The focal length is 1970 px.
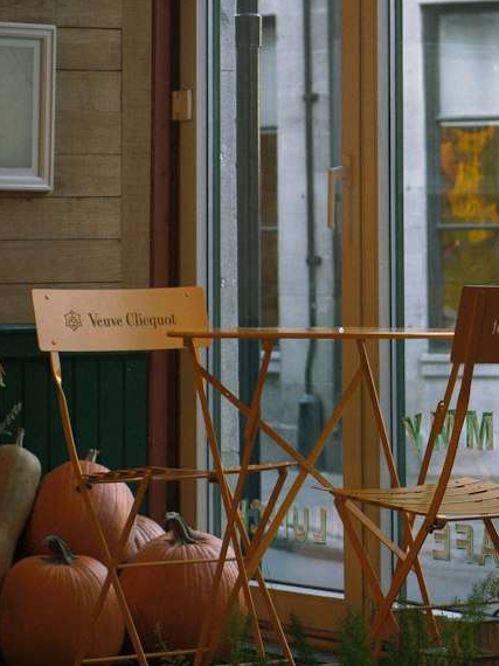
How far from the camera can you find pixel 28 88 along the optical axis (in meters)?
5.35

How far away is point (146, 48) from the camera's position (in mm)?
5551

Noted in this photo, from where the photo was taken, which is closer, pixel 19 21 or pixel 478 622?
pixel 478 622

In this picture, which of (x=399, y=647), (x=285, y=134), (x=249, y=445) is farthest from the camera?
(x=285, y=134)

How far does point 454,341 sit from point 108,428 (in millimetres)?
2048

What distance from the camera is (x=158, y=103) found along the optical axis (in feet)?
18.3

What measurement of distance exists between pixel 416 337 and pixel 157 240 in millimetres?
1644

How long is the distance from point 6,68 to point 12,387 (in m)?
0.86

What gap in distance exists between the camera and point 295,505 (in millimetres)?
5282

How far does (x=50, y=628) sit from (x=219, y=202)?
1457 mm

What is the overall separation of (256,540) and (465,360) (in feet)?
3.17

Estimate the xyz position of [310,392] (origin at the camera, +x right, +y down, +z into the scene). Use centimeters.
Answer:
(16, 15, 521)

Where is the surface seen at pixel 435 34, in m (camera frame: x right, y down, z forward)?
(0.46, -0.74, 4.82)

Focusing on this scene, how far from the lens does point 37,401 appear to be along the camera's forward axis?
5392mm

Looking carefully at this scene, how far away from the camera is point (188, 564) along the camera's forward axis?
4.71 m

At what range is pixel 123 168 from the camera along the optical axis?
5524 millimetres

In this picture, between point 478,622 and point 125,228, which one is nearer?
point 478,622

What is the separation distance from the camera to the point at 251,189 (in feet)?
17.8

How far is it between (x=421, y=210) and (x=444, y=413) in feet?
4.04

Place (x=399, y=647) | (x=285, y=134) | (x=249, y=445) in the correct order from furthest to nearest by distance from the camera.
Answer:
1. (x=285, y=134)
2. (x=249, y=445)
3. (x=399, y=647)

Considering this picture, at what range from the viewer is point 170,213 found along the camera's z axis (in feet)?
18.4

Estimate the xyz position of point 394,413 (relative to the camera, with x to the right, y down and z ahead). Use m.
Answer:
(0.36, 0.20, 4.95)

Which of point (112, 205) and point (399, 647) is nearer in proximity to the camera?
point (399, 647)
